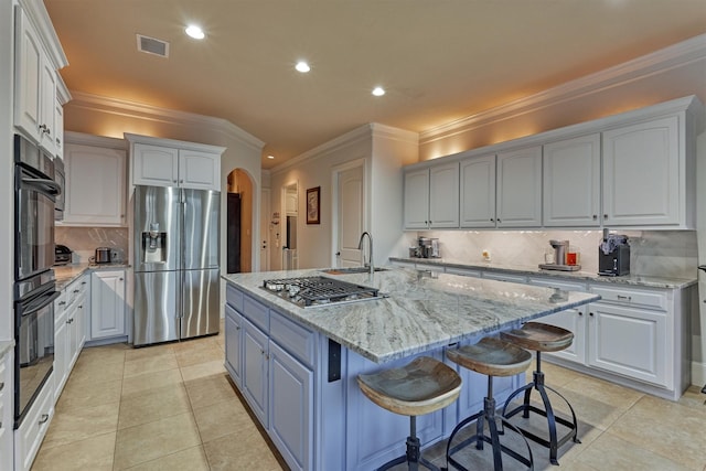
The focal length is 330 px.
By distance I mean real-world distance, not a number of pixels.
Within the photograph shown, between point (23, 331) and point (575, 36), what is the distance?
156 inches

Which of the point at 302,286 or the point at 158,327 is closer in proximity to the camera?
the point at 302,286

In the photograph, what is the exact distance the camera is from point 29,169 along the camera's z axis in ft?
5.57

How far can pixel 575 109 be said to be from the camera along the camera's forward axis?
3.37m

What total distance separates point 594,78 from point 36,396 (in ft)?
15.9

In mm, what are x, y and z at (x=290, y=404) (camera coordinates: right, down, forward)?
(-304, 824, 1613)

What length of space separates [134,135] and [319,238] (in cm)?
318

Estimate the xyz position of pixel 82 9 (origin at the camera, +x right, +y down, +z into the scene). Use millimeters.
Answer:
(-1872, -1563, 2283)

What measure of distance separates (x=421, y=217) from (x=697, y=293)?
2.77 meters

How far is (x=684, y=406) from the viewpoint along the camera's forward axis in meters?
2.37

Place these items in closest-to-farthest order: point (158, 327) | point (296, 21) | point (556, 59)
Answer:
point (296, 21) < point (556, 59) < point (158, 327)

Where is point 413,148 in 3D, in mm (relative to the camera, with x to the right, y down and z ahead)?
(929, -1347, 5105)

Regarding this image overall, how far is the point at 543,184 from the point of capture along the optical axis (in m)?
3.32

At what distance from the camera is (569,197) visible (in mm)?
3104

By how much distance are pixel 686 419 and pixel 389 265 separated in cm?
320

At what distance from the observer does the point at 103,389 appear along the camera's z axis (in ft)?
8.56

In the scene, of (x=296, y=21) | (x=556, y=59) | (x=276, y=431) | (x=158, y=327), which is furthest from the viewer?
(x=158, y=327)

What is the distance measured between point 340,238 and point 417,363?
13.1 ft

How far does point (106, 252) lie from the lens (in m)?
3.76

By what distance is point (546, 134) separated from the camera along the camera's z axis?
3.26 m

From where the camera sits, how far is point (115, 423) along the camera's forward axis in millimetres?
2164

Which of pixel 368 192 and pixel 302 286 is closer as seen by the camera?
pixel 302 286
